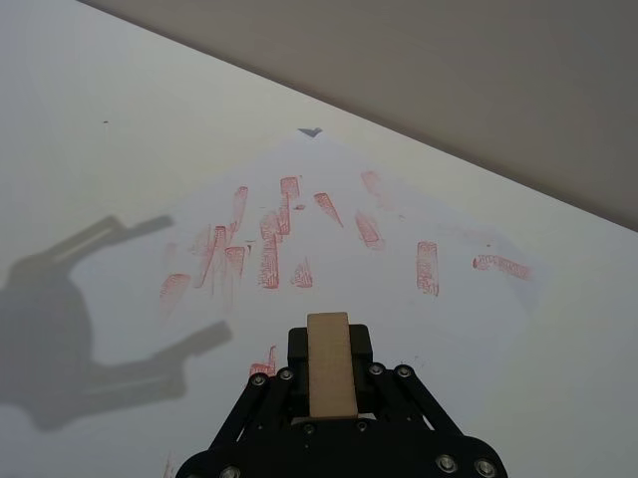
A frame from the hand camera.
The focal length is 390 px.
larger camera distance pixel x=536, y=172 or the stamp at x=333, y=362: pixel x=536, y=172
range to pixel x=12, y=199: 246 millimetres
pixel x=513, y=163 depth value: 317 millimetres
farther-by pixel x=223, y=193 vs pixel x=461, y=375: 63 millimetres
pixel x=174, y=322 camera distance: 205 millimetres
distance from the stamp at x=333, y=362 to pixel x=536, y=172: 256 millimetres
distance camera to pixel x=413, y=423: 119 millimetres
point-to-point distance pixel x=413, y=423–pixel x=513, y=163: 264 millimetres
